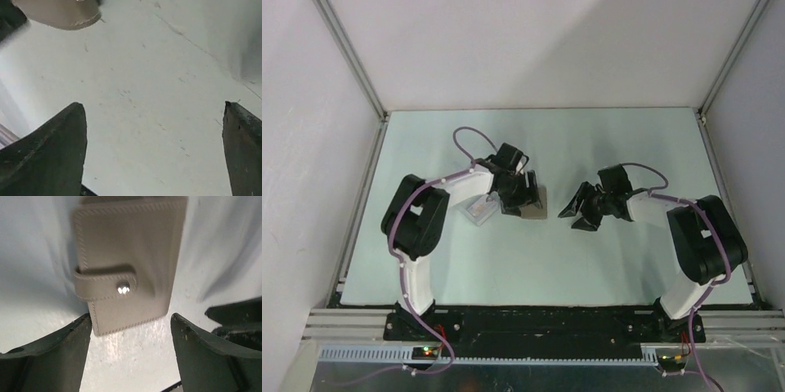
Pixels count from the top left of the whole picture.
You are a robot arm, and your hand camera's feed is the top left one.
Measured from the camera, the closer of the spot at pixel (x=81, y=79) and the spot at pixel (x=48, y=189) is the spot at pixel (x=48, y=189).
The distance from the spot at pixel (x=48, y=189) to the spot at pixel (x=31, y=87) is 29 centimetres.
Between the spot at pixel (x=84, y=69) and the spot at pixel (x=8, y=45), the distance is 13 centimetres.
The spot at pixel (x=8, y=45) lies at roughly 35 centimetres from the camera.
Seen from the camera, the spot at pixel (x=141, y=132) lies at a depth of 25 centimetres.
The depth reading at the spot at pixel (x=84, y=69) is 26 centimetres.
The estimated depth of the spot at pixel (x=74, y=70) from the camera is 27 centimetres.
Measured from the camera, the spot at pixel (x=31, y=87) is 38 centimetres away.
